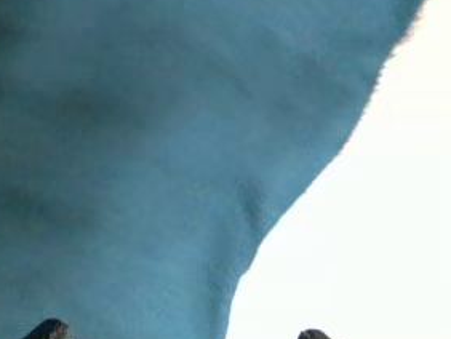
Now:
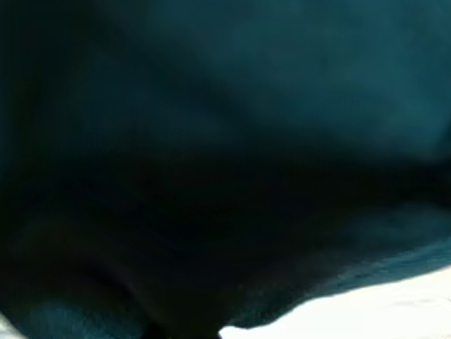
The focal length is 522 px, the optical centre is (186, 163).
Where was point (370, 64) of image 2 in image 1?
[195, 97]
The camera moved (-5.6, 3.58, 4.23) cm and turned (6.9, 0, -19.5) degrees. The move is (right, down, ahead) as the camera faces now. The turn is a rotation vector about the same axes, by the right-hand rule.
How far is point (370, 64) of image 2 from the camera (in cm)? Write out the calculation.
Match in image 1: (195, 97)
Lens distortion: small
Corrected for the turn = (195, 97) rotated by (-6.9, 0, 19.5) degrees = (206, 166)
Shift in x = 206 - 370 = -164 px
Pixels from centre = 206 - 186 = 20 px
Depth = (focal length * move right - pixels from centre * move ahead) / shift = (522 * (-5.6) - 20 * 4.23) / (-164) = (-2923.2 - 84.6) / (-164) = -3007.8 / (-164) = 18.3 cm
